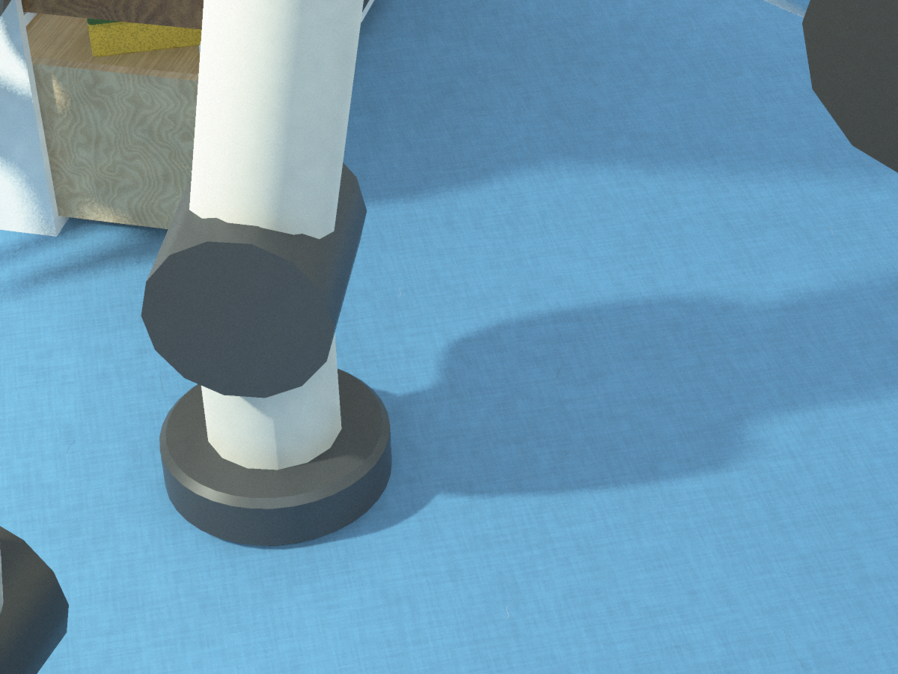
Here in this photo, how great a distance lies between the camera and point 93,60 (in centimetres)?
145.4

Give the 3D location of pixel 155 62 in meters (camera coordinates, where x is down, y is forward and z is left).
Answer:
(-0.210, 1.449, 0.225)

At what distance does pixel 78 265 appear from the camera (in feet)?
4.112

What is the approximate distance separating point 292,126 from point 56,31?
65.0 cm

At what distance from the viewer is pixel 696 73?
1.441 meters

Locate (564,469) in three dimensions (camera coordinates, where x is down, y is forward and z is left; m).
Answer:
(0.075, 1.082, -0.066)

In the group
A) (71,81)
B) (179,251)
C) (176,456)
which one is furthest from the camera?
(71,81)

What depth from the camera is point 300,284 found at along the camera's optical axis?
3.066 ft

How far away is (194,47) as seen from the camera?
4.812 feet

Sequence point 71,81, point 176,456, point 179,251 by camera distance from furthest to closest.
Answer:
point 71,81
point 176,456
point 179,251

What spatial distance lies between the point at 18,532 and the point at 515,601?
11.01 inches

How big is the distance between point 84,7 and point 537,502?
424mm

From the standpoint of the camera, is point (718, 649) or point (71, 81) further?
point (71, 81)

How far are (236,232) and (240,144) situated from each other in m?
0.047

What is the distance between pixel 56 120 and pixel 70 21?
29.0 cm

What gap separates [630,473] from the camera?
107.8 centimetres

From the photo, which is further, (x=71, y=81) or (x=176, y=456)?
(x=71, y=81)

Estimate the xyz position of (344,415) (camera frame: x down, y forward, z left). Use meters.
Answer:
(0.044, 1.069, 0.059)

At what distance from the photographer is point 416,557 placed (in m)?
1.027

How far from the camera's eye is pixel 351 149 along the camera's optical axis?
53.65 inches

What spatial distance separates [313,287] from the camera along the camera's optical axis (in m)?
0.934

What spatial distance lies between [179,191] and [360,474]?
0.306 metres
